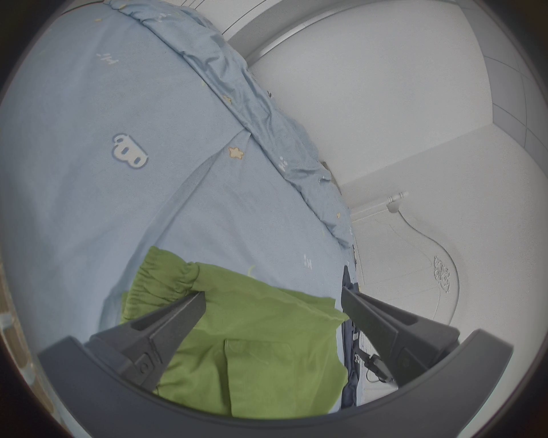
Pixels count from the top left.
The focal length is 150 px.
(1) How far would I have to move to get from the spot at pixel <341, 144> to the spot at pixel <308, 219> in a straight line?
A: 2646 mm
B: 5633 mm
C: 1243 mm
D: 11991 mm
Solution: C
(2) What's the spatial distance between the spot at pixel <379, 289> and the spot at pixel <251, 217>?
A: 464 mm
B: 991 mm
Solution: B
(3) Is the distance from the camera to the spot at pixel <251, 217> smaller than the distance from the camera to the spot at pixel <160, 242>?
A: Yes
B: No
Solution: B
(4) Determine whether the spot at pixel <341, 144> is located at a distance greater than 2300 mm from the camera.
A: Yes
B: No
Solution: B
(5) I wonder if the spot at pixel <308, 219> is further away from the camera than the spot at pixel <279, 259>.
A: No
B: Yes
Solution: B
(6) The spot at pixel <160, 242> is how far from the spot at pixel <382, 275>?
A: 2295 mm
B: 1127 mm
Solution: B
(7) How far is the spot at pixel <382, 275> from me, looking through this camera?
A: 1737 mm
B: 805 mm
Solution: B
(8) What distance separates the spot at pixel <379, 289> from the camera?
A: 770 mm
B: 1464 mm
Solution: A
